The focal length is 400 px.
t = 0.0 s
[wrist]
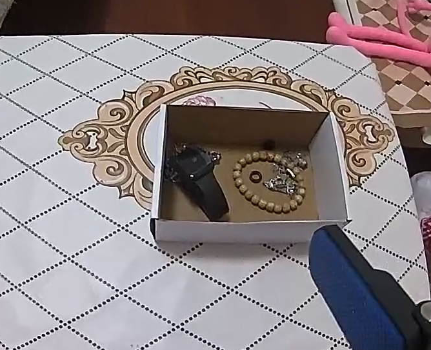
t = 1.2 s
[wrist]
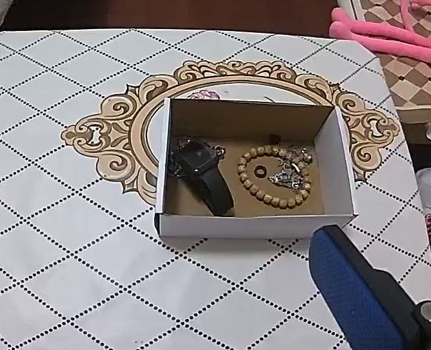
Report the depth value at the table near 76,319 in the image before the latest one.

The depth is 350 mm.

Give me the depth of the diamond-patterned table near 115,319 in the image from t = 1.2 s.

It's 352 mm away.

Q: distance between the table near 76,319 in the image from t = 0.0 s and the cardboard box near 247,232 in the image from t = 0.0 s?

Around 183 mm, point to point.

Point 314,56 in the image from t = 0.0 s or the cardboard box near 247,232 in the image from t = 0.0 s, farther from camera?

Farther: point 314,56 in the image from t = 0.0 s

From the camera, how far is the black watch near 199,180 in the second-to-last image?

Somewhere near 379 mm.

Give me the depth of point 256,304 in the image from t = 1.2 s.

Estimated at 375 mm.

